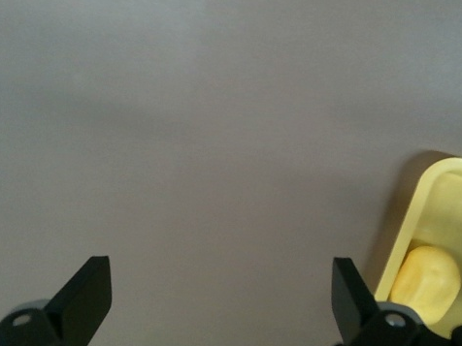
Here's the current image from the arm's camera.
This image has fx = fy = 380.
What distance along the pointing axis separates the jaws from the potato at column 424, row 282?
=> Estimated 24 cm.
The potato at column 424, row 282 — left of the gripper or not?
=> no
